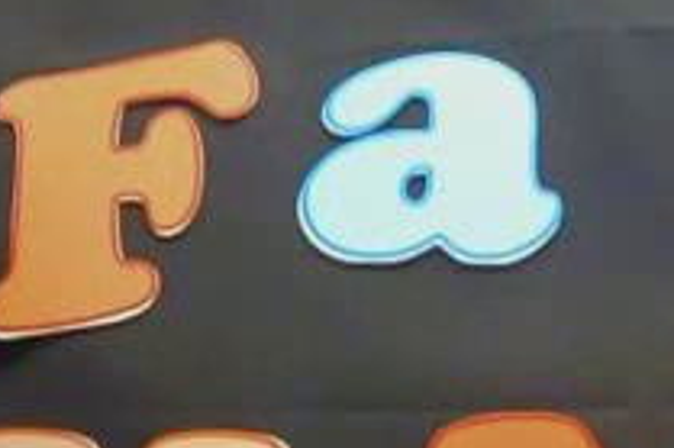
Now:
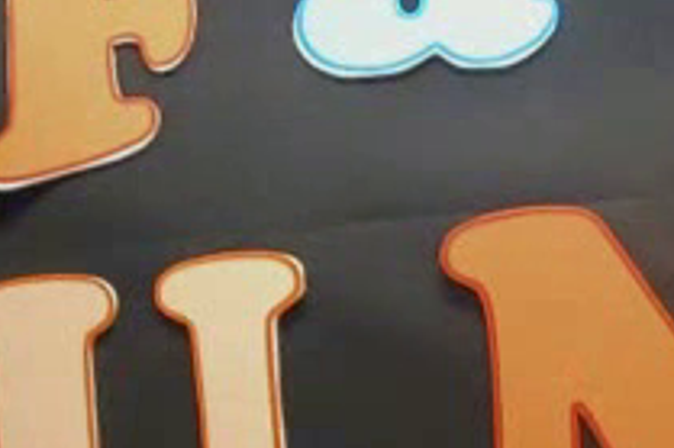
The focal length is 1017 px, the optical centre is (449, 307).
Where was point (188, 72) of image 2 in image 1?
[191, 238]
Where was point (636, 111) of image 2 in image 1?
[631, 318]
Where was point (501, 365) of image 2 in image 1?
out of view
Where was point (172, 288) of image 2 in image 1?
out of view
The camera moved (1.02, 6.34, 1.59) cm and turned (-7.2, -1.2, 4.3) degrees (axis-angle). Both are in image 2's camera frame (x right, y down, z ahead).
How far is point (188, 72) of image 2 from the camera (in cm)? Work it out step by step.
Same point in image 1: (191, 238)
Lens distortion: too large to triangulate
Depth by eye: about 75.9 cm
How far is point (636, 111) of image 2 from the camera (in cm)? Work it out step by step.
Same point in image 1: (631, 318)
Lens distortion: too large to triangulate
Depth by eye: about 69.9 cm
